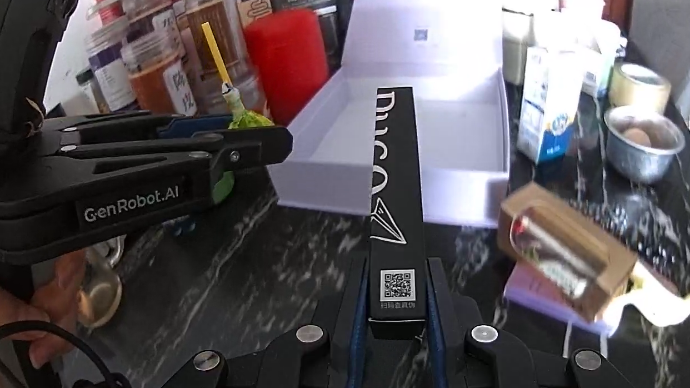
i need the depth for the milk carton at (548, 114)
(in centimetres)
31.3
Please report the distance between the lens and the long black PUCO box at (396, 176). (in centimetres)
13.2
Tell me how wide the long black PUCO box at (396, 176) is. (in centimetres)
1.8
